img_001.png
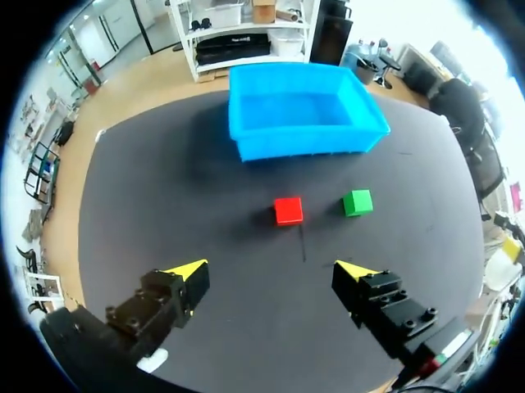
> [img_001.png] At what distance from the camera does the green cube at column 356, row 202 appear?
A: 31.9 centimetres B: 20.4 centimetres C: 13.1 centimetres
B: 20.4 centimetres
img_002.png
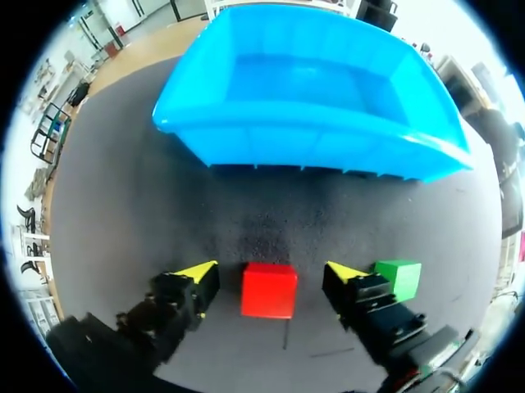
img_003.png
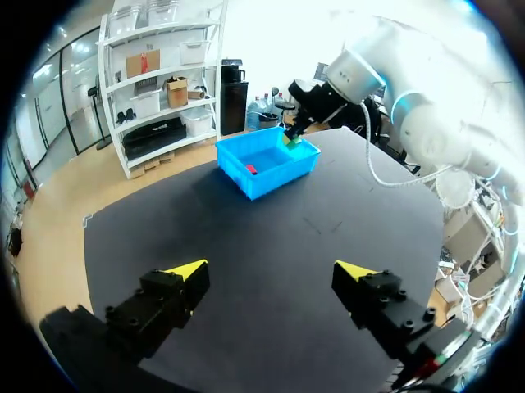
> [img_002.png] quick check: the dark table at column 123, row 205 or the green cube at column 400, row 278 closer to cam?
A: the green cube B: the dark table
A: the green cube
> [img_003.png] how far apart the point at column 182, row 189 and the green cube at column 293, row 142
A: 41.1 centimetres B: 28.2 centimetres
B: 28.2 centimetres
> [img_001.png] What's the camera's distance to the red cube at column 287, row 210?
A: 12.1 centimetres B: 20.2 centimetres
B: 20.2 centimetres
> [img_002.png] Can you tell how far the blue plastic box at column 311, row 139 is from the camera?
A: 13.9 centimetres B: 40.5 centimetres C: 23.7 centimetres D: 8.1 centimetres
D: 8.1 centimetres
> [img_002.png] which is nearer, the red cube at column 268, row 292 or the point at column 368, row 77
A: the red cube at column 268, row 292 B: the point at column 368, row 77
A: the red cube at column 268, row 292
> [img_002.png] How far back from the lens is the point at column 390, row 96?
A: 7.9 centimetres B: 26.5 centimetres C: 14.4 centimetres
C: 14.4 centimetres
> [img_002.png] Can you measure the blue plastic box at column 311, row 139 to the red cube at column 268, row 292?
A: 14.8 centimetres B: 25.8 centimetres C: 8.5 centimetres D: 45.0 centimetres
C: 8.5 centimetres
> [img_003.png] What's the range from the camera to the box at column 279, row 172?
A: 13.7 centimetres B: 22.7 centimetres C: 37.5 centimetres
C: 37.5 centimetres
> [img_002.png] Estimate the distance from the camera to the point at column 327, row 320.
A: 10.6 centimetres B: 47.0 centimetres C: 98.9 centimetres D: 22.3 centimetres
A: 10.6 centimetres
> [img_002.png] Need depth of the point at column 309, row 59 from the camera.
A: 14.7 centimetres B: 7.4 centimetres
A: 14.7 centimetres
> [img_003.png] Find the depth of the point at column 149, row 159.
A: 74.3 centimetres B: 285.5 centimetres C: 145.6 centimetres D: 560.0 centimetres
C: 145.6 centimetres
